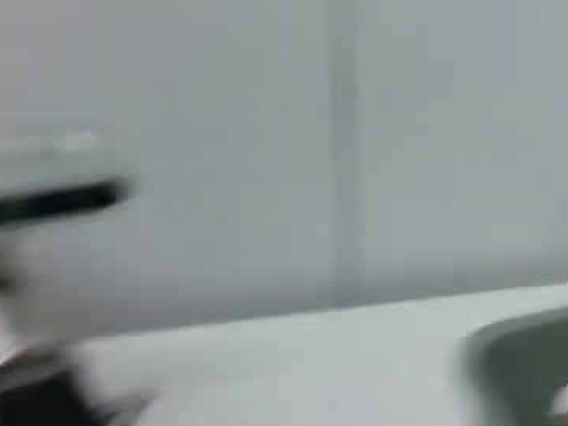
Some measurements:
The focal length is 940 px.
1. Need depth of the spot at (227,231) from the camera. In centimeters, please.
80.5
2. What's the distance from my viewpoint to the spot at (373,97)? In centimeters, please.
76.6
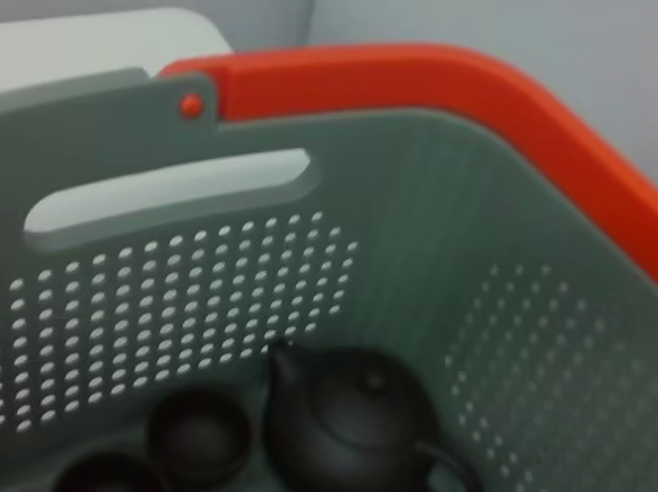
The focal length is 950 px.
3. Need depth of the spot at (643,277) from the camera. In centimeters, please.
33.2
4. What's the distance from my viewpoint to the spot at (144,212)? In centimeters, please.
34.5
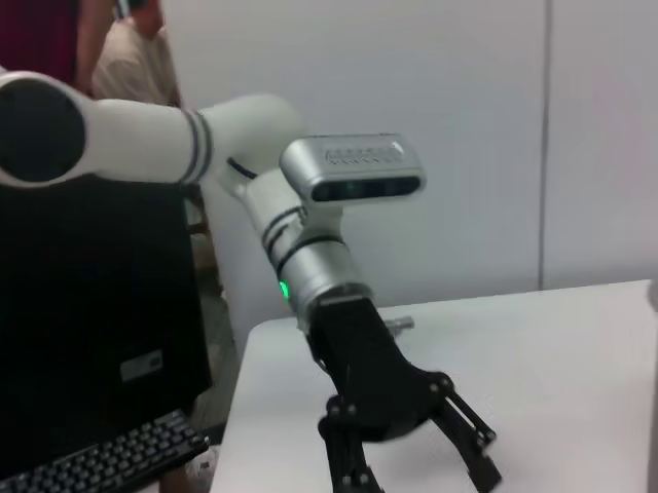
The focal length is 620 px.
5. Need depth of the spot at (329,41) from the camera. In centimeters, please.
66.9
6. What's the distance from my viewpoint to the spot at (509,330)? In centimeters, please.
66.5
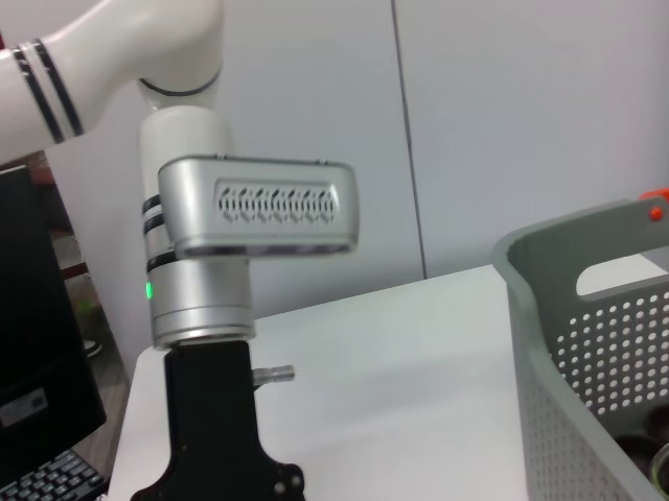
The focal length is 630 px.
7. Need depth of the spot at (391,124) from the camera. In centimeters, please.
72.8
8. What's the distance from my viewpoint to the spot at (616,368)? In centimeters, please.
45.6
